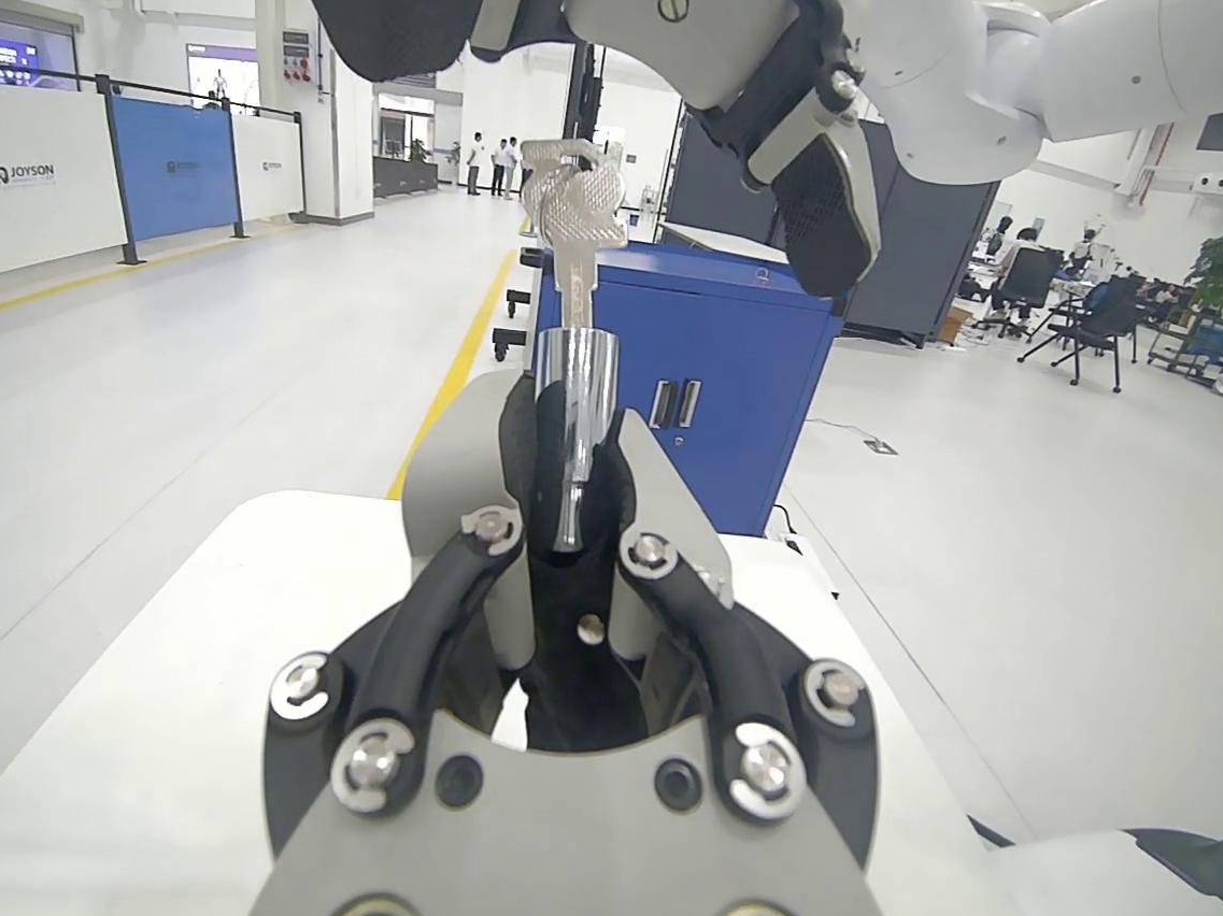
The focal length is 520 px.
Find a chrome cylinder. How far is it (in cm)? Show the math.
Position in the image: (574, 358)
Opposite edges: (571, 551), (578, 328)
Size in pixels = √((578 − 571)² + (551 − 328)²) = 223 px
Actual size ≈ 4.9 cm
Distance = focal length × actual size / size in pixels = 520 × 4.9 / 223 = 11.4 cm
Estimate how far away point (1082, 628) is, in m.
1.425
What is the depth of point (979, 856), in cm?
29.5
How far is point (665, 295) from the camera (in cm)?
100.2
